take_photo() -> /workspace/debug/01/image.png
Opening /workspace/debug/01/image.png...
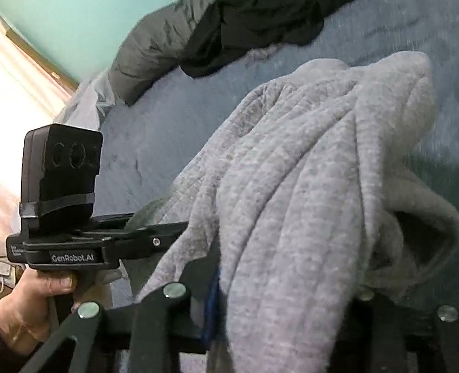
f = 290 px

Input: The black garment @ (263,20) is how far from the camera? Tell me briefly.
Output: Roughly 2.4 ft.
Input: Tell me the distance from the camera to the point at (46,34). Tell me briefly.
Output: Its depth is about 4.9 ft.
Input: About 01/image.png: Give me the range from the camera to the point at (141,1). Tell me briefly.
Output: Depth: 3.8 ft.
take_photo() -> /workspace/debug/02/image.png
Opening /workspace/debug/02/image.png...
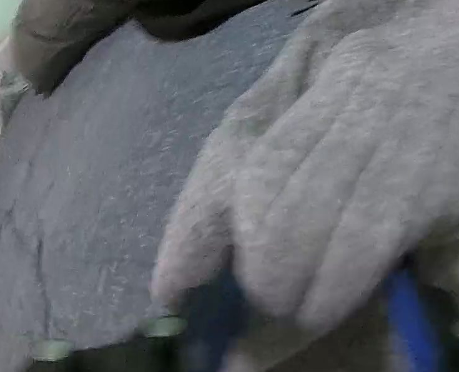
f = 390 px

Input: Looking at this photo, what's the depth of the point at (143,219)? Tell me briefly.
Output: It's 1.0 ft away.
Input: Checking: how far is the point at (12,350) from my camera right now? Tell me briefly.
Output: Roughly 1.2 ft from the viewpoint.
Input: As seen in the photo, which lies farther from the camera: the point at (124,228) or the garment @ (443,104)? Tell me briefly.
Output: The point at (124,228) is deeper.
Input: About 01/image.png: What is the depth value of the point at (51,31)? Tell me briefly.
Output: Roughly 4.7 ft.
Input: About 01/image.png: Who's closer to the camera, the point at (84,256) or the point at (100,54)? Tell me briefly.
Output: It looks like the point at (84,256) is nearer.
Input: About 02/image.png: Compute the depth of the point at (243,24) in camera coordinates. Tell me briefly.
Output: Looks like 1.2 ft.
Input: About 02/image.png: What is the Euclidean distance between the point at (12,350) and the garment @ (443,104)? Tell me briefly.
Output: Best guess: 1.6 ft.
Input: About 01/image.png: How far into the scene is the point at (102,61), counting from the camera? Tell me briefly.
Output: I'd say 5.2 ft.
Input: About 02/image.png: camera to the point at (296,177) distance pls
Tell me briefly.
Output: About 0.4 ft.
